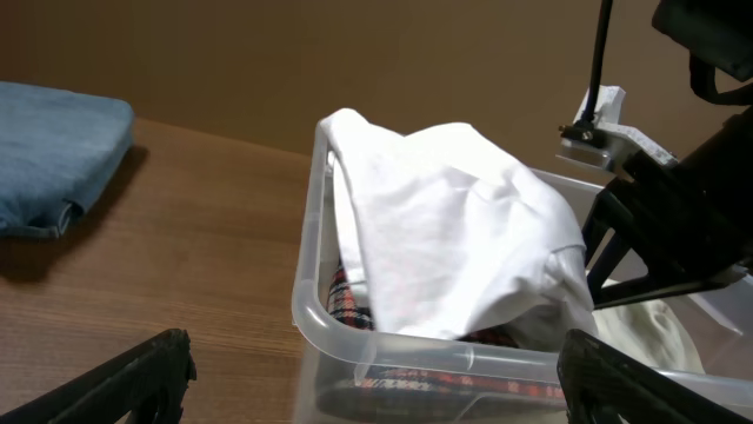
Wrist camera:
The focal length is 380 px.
range to the blue cloth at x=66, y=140 from gripper tips	41.6 cm.
forward gap from the gripper tips along the tool axis to the container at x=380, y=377	4.4 cm.
lateral and vertical end effector move to the container	Right by 0.2 cm / down by 6.2 cm.
